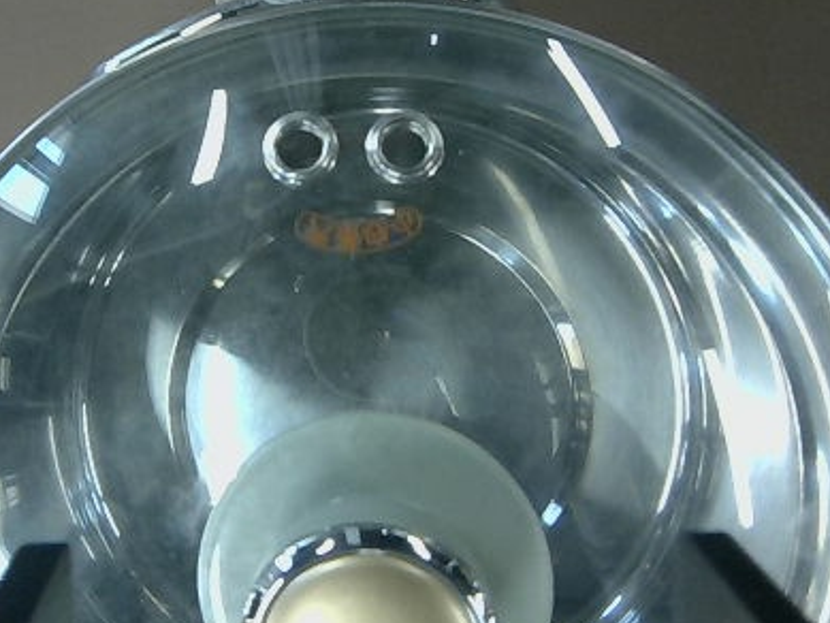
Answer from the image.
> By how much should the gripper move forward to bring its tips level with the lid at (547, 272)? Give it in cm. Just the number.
13.4
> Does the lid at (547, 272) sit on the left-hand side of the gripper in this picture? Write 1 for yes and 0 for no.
0
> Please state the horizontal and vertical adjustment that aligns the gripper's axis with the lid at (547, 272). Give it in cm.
right by 6.3, up by 2.3
